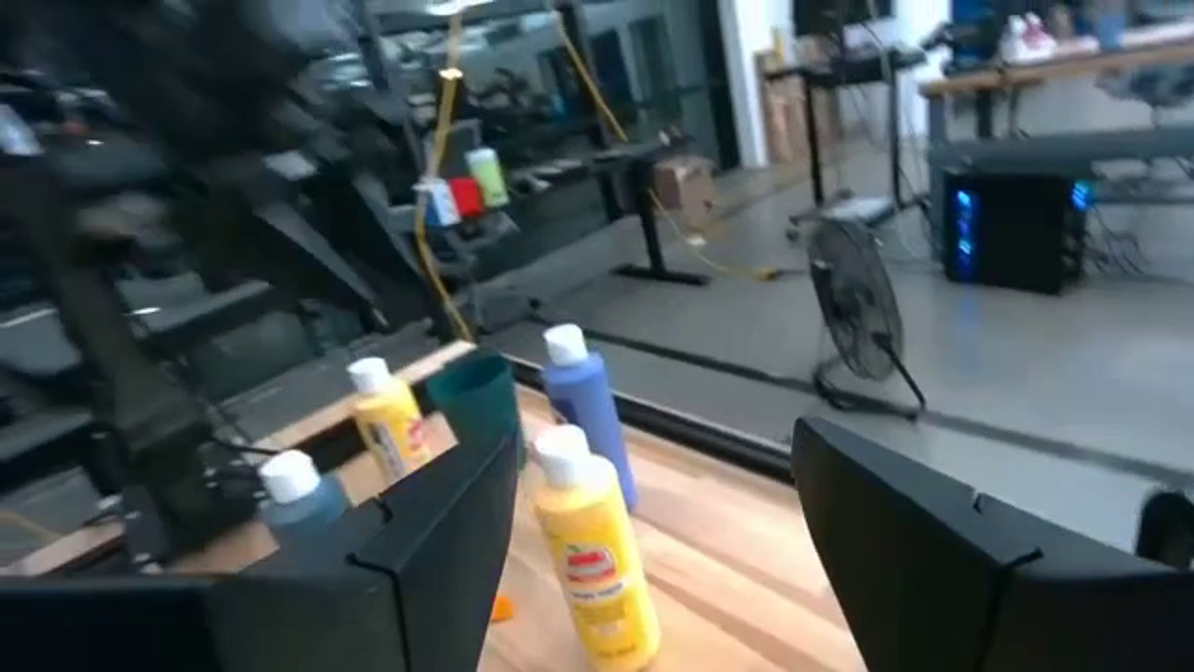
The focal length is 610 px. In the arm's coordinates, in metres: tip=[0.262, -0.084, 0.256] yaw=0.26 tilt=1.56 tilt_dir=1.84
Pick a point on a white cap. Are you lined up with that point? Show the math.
White cap: pixel (288, 473)
Where the gripper would land if lowered vertically: below the image
Error right in the image ~ -0.245 m
Error up in the image ~ 0.222 m
Image right, in the arm's axes = (cos(yaw), sin(yaw)) = (cos(0.26), sin(0.26)) = (0.966, 0.257)
Image up, in the arm's axes = (-sin(yaw), cos(yaw)) = (-0.257, 0.966)
Move = error right * image right + error up * image up = -0.245 * (0.966, 0.257) + 0.222 * (-0.257, 0.966) = (-0.294, 0.151) m
Target = tip + move = (0.262, -0.084) + (-0.294, 0.151) = (-0.032, 0.067) m
Distance to move = sqrt((-0.294)**2 + 0.151**2) = 0.331 m
Lined up (within 0.02 m)? 0.331 >= 0.02, so no
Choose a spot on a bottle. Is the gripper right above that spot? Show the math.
Bottle: pixel (583, 514)
Where the gripper would land if lowered vertically: below the image
Error right in the image ~ -0.063 m
Error up in the image ~ 0.169 m
Image right, in the arm's axes = (cos(yaw), sin(yaw)) = (cos(0.26), sin(0.26)) = (0.966, 0.257)
Image up, in the arm's axes = (-sin(yaw), cos(yaw)) = (-0.257, 0.966)
Move = error right * image right + error up * image up = -0.063 * (0.966, 0.257) + 0.169 * (-0.257, 0.966) = (-0.104, 0.147) m
Target = tip + move = (0.262, -0.084) + (-0.104, 0.147) = (0.158, 0.063) m
Distance to move = sqrt((-0.104)**2 + 0.147**2) = 0.180 m
Lined up (within 0.02 m)? 0.180 >= 0.02, so no
